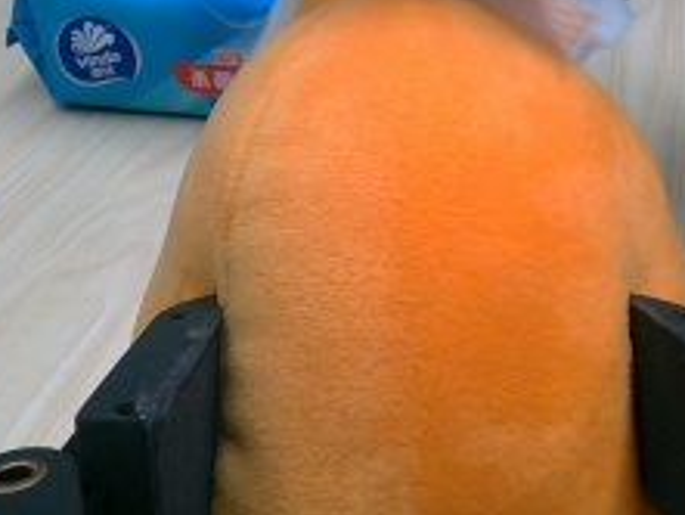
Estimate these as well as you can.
Weighing the plush fruit located at (438, 283) against the spot at (69, 107) for camera distance, the nearer is the plush fruit located at (438, 283).
The camera sees the spot at (407, 4) at a depth of 103 millimeters.
The depth of the spot at (311, 252) is 84 millimeters.
The nearer to the camera, of the spot at (370, 373) and the spot at (506, 35), is the spot at (370, 373).
Going straight from the spot at (69, 107) to the plush fruit located at (438, 283) covers 271 millimeters.
The camera is separated from the spot at (655, 324) by 86 millimeters.
The camera is separated from the spot at (348, 72) by 93 millimeters.
In the real scene, the spot at (370, 373) and the spot at (348, 72) are separated by 41 millimeters, point to point.
